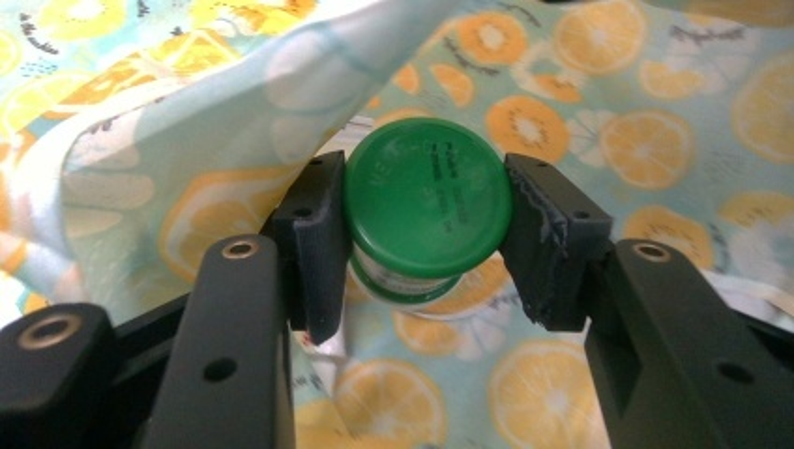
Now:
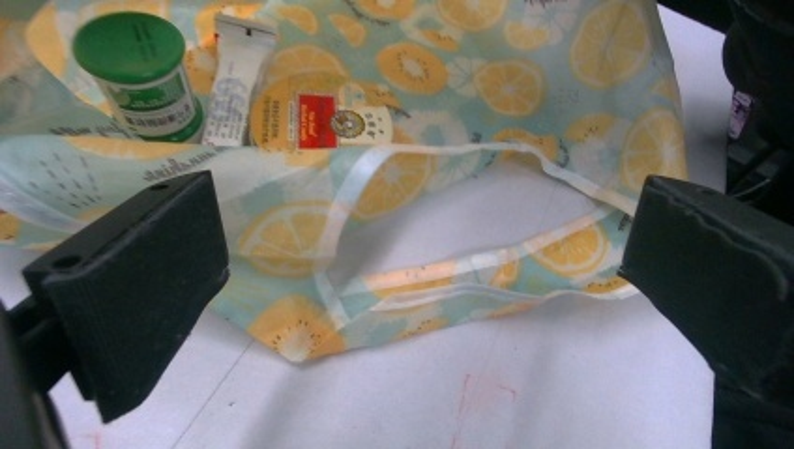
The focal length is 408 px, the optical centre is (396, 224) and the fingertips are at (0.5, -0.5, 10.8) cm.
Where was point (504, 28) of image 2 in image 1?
[639, 70]
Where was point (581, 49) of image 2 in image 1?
[752, 106]
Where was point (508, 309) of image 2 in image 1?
out of view
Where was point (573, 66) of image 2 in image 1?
[738, 126]
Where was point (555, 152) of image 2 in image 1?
[709, 249]
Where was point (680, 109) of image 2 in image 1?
out of view
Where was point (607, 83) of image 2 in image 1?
[787, 154]
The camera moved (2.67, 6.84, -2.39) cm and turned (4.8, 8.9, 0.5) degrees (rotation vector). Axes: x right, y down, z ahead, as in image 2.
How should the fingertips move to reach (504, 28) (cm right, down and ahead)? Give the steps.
Same point in image 1: (639, 70)
Lens distortion: small
Without the rotation = (639, 70) rotated by (-4.8, -8.9, -0.5) degrees = (554, 116)
Parallax in y = 116 - 28 = 88 px
Pixels from centre = 116 - 224 = -108 px
Depth = (focal length * move down - pixels from centre * move ahead) / parallax = (408 * 6.84 - (-108) * (-2.39)) / 88 = (2790.72 - 258.12) / 88 = 2532.6 / 88 = 28.8 cm
Right of the camera ≈ 7.7 cm
Down from the camera ≈ -14.0 cm
Offset = (right, down, depth) - fingertips = (7.7, -14.0, 28.8) - (0.5, -0.5, 10.8) = (7.2, -13.5, 18.0) cm
Is that point where the fingertips would close? no
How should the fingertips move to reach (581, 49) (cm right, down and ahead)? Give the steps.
Same point in image 1: (752, 106)
Lens distortion: small
Without the rotation = (752, 106) rotated by (-4.8, -8.9, -0.5) degrees = (647, 150)
Parallax in y = 150 - 49 = 101 px
Pixels from centre = 150 - 224 = -74 px
Depth = (focal length * move down - pixels from centre * move ahead) / parallax = (408 * 6.84 - (-74) * (-2.39)) / 101 = (2790.72 - 176.86) / 101 = 2613.86 / 101 = 25.9 cm
Right of the camera ≈ 11.8 cm
Down from the camera ≈ -11.2 cm
Offset = (right, down, depth) - fingertips = (11.8, -11.2, 25.9) - (0.5, -0.5, 10.8) = (11.3, -10.7, 15.1) cm
Is that point where the fingertips would close? no
